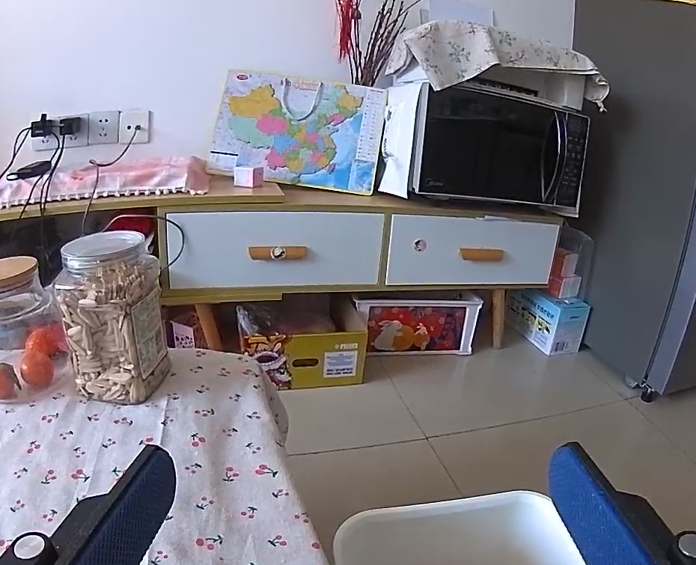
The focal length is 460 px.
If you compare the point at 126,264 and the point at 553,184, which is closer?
the point at 126,264

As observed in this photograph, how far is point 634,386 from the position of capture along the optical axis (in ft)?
3.543

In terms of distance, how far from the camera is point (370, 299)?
3.727ft

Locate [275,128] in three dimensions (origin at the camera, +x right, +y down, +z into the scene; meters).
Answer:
(-0.183, -0.387, 1.103)

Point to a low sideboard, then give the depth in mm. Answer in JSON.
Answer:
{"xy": [275, 238], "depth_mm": 971}

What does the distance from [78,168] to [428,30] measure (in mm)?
810

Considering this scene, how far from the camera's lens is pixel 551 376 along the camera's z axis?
3.718ft

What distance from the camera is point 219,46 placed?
1051 mm

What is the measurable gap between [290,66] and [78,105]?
0.572 m

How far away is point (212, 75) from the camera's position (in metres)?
1.074

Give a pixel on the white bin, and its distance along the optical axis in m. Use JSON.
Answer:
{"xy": [515, 552], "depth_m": 0.395}

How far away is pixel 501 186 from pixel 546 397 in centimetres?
52.1

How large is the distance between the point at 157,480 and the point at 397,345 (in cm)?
111.2

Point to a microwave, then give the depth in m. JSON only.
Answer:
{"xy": [500, 148], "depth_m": 0.980}

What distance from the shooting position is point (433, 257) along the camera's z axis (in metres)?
1.077

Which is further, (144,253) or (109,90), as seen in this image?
(109,90)

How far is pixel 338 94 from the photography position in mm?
1110

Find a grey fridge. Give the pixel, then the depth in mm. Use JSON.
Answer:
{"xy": [694, 133], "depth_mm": 835}

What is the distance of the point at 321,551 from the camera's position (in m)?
0.278

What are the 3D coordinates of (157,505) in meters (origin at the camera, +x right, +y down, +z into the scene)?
(-0.045, 0.051, 0.091)

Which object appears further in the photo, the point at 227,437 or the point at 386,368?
the point at 386,368
